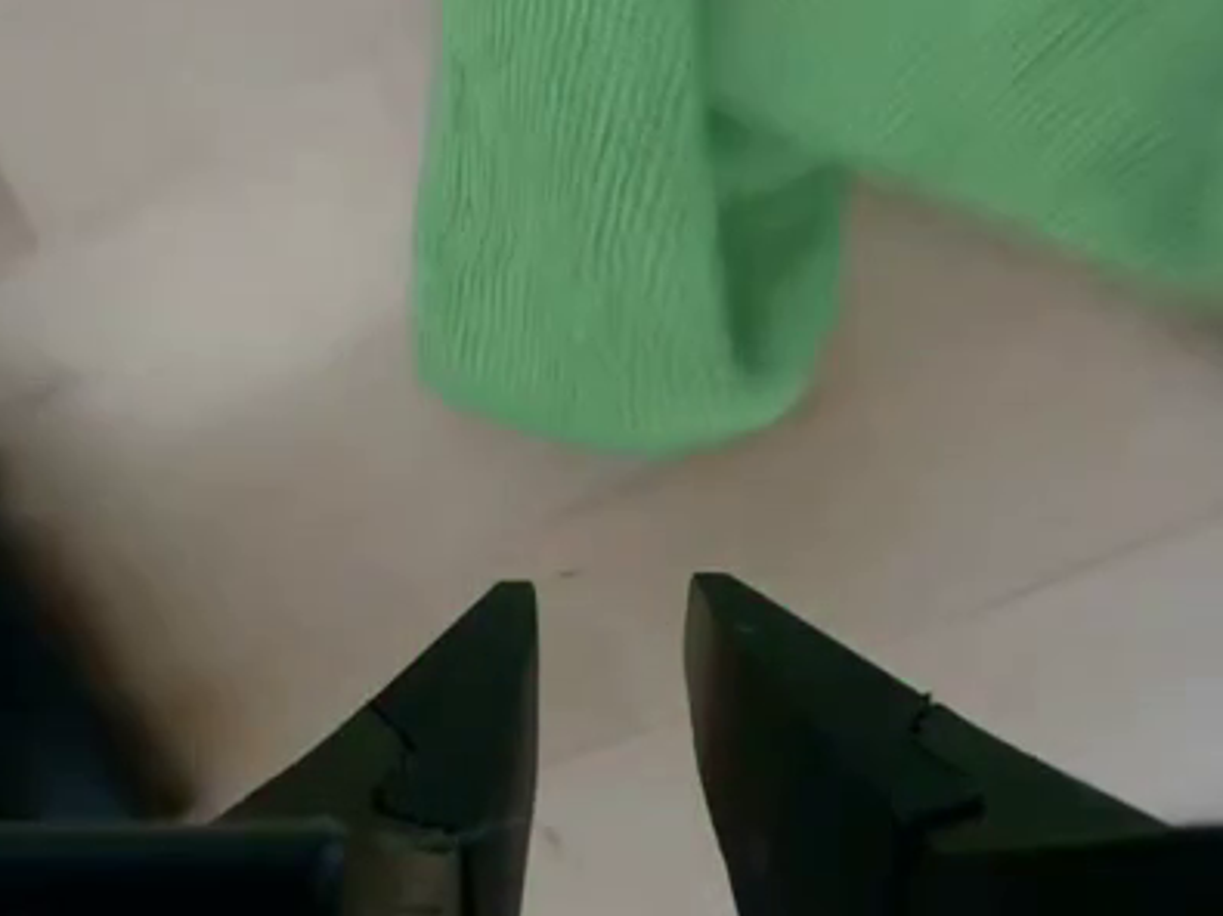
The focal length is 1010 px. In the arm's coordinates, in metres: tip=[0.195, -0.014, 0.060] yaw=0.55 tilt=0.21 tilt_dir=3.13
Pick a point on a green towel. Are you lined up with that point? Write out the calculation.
Green towel: at (1156, 69)
Spot straight below the gripper: (630, 468)
Error right in the picture ≈ 0.070 m
Error up in the picture ≈ 0.063 m
Picture right, in the arm's axes = (cos(yaw), sin(yaw)) = (cos(0.55), sin(0.55)) = (0.853, 0.523)
Picture up, in the arm's axes = (-sin(yaw), cos(yaw)) = (-0.523, 0.853)
Move = error right * picture right + error up * picture up = 0.070 * (0.853, 0.523) + 0.063 * (-0.523, 0.853) = (0.027, 0.090) m
New position = tip + move = (0.195, -0.014) + (0.027, 0.090) = (0.222, 0.076) m
Length of the move = sqrt(0.027^2 + 0.090^2) = 0.094 m
Lined up (within 0.02 m)? 0.094 >= 0.02, so no
